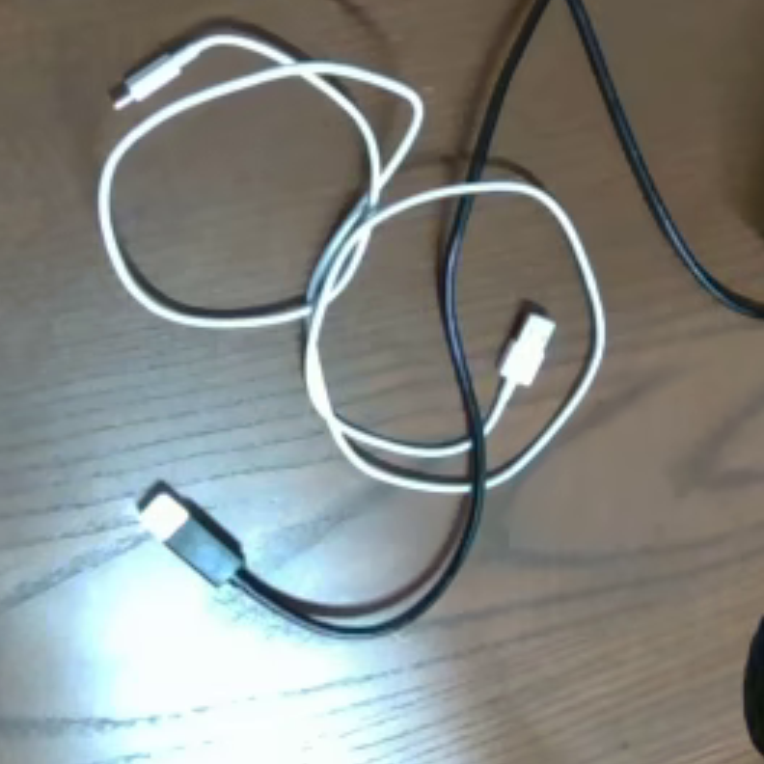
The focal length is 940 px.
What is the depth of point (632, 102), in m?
0.351
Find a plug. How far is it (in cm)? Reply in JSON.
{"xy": [180, 525], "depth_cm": 32.7}
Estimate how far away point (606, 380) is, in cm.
36.7
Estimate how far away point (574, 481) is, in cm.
37.1
